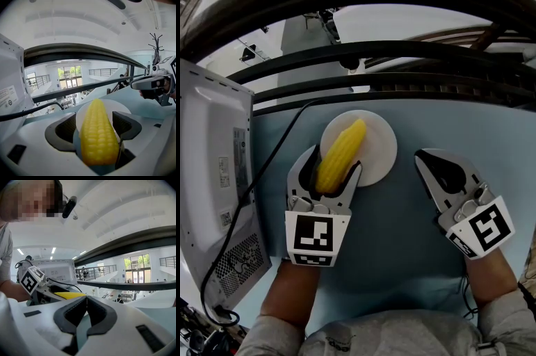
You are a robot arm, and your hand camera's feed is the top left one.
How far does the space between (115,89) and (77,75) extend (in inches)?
211.74

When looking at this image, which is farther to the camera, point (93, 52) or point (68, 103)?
point (68, 103)

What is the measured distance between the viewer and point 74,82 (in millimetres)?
7006

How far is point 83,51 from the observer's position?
222 mm

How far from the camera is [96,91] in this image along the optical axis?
2.146 metres

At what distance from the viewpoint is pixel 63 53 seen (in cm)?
19.2

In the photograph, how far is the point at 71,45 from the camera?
0.191 meters

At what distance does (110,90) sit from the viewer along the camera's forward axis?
8.278ft

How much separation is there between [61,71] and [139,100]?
7084 millimetres

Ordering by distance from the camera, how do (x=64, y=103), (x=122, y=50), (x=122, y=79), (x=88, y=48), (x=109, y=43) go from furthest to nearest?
(x=64, y=103) > (x=109, y=43) > (x=122, y=50) > (x=122, y=79) > (x=88, y=48)

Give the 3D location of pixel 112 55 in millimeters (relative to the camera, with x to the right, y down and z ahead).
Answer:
(161, -224, 293)

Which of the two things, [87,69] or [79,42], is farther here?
[87,69]

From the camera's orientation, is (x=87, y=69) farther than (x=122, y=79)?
Yes

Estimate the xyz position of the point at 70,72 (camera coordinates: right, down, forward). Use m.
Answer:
(-2.305, -1.916, 6.415)

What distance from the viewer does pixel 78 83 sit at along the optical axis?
282.60 inches

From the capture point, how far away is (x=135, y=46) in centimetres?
191.7

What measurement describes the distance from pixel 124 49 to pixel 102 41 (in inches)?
79.31

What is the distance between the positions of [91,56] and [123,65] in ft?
17.742

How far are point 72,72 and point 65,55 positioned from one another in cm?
684.6

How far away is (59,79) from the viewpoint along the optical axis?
20.150 feet

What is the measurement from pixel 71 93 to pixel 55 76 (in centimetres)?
673.1

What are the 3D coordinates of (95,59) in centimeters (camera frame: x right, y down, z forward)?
(4.3, -16.6, 27.5)

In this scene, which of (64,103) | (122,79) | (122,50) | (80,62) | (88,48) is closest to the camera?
(88,48)
